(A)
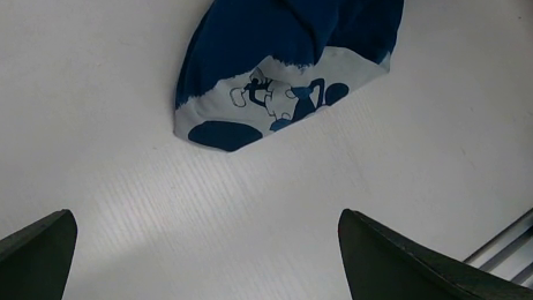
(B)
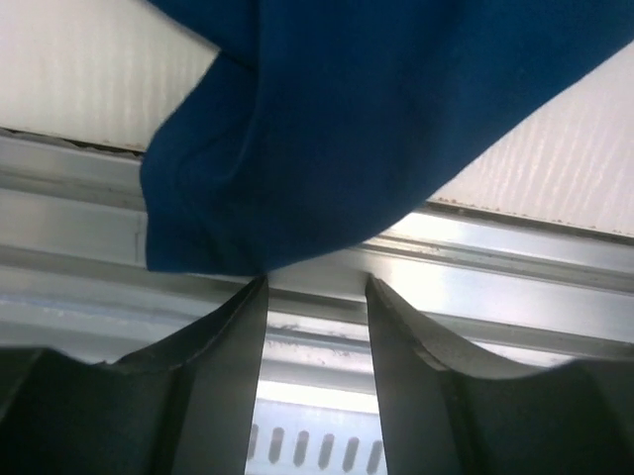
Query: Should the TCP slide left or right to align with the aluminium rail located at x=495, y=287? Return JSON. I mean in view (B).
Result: {"result": "right"}
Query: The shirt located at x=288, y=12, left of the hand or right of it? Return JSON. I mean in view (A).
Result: {"result": "right"}
